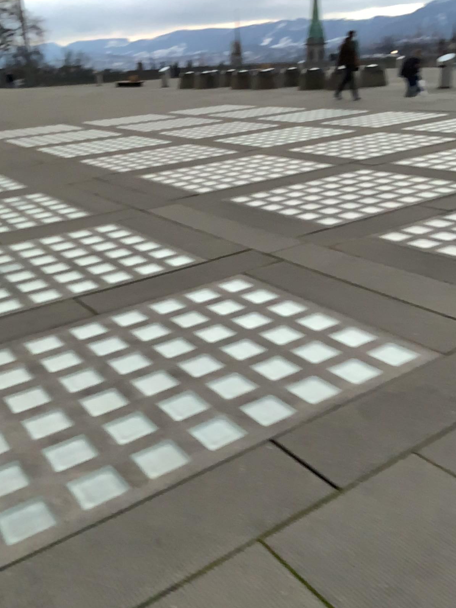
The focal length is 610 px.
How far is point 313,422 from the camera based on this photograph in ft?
8.49

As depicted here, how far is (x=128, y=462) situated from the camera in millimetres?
2378

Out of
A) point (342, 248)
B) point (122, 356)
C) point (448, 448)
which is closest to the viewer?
point (448, 448)

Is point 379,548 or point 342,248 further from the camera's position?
point 342,248

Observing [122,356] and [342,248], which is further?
[342,248]

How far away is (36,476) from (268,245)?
3069 millimetres

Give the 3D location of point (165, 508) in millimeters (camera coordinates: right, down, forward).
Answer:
(-217, 704, 2129)

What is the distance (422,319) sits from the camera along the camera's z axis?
3476mm

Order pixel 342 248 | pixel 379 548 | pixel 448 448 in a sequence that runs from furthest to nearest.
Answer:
pixel 342 248 > pixel 448 448 > pixel 379 548

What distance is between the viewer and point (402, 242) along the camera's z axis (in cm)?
490

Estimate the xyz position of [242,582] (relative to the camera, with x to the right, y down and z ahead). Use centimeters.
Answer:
(4, 81, 182)

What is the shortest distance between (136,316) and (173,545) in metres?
1.92

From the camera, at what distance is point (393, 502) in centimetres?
210

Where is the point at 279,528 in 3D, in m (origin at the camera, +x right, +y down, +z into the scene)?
(0.17, 0.73, 2.02)

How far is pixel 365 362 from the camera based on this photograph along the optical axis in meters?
3.05

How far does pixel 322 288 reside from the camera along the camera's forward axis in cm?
402

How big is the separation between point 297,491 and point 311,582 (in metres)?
0.40

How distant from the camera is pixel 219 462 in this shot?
236cm

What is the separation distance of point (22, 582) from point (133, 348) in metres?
1.57

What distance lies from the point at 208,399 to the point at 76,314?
1.38 meters

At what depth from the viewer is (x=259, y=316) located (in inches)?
143

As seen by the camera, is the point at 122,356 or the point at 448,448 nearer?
the point at 448,448

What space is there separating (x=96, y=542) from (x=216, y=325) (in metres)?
1.72
